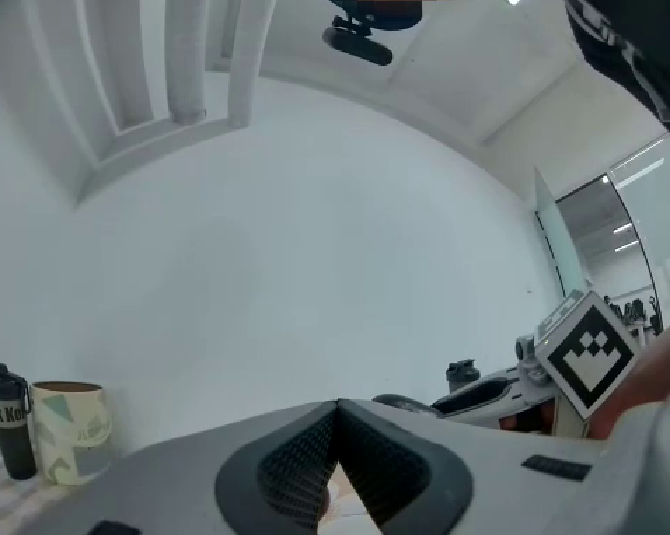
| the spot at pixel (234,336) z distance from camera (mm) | 456 |
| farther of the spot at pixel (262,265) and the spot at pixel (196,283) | spot at pixel (262,265) |
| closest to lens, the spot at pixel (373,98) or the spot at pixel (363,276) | spot at pixel (363,276) |
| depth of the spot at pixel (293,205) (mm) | 646 |
